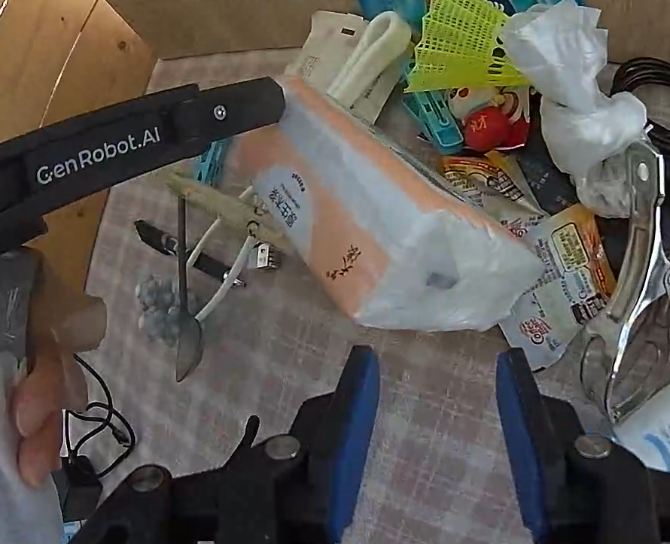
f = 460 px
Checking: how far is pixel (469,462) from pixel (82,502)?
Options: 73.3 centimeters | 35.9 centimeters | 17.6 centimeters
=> 35.9 centimeters
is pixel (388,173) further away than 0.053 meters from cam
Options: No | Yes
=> Yes
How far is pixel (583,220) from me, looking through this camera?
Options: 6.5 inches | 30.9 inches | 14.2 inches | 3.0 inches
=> 6.5 inches
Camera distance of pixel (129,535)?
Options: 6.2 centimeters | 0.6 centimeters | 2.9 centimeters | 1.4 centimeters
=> 6.2 centimeters
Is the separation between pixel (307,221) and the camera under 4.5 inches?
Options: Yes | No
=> No
